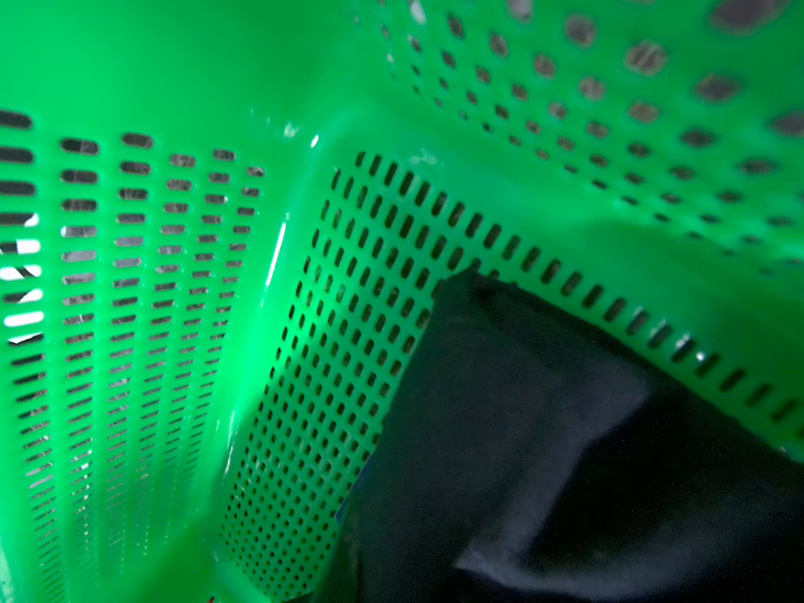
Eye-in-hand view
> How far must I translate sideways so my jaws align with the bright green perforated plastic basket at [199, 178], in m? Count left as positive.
0.053
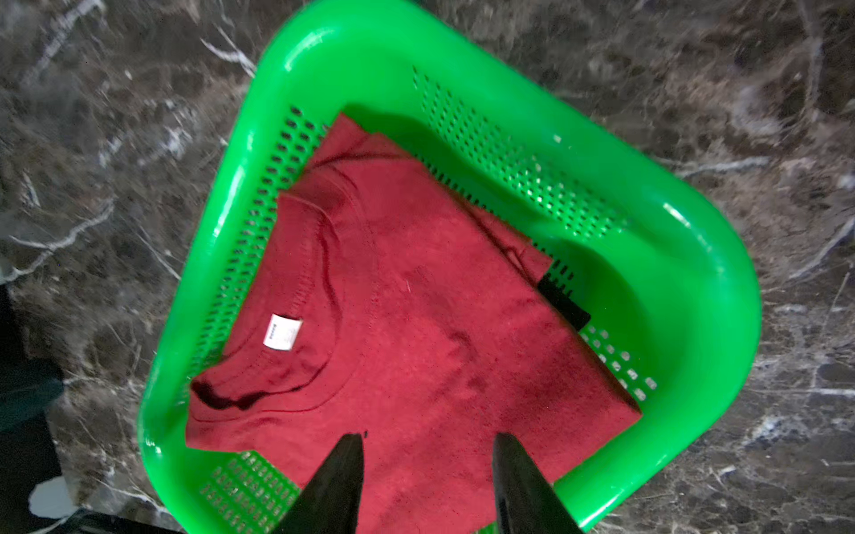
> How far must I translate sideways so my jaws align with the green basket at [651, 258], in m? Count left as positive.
-0.112
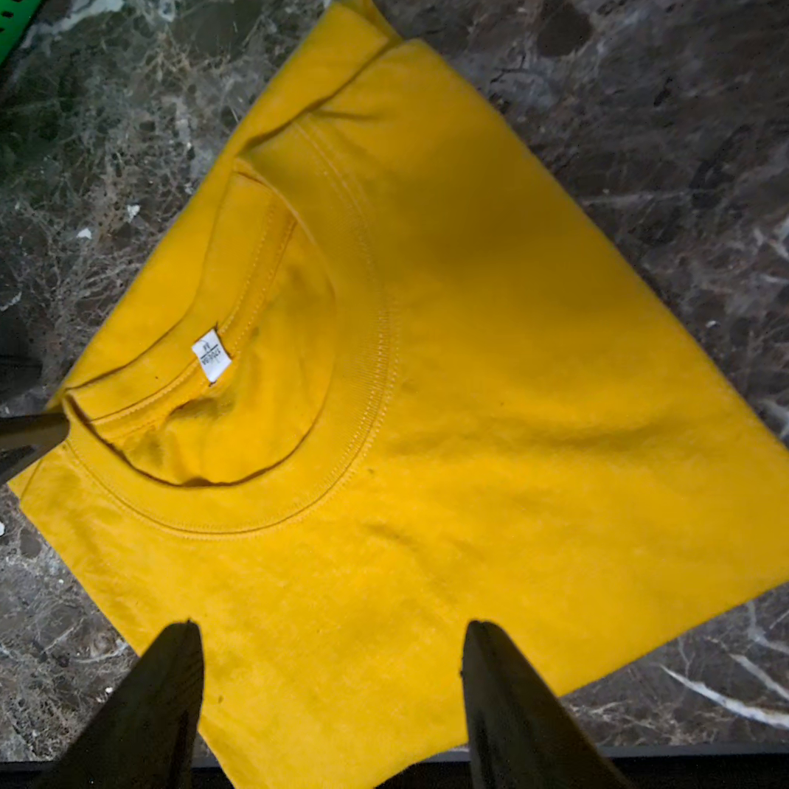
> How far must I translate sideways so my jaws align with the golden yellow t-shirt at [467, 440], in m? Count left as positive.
-0.050
